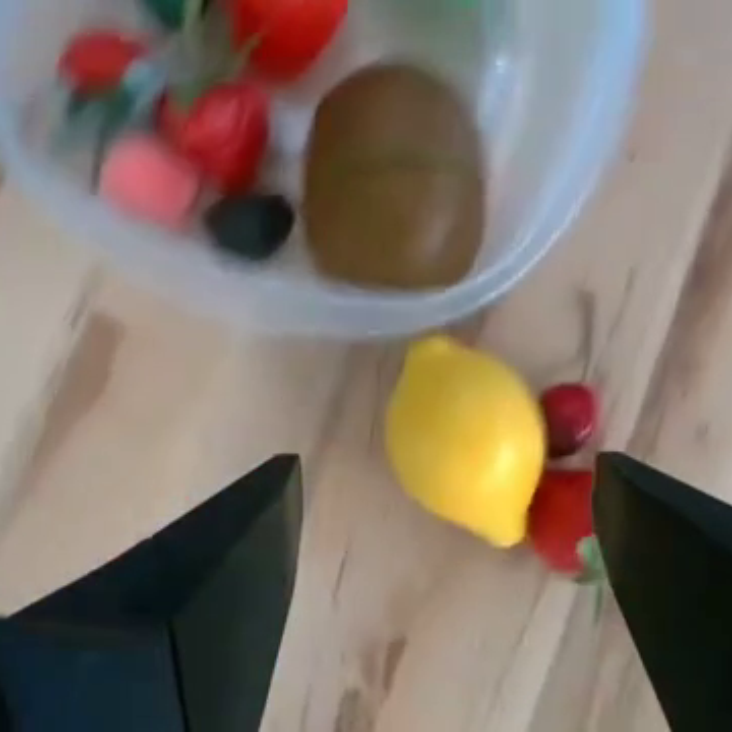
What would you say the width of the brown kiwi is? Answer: 5 centimetres.
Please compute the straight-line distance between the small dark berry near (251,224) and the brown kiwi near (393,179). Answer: 5 centimetres.
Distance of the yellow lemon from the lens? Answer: 17 centimetres.
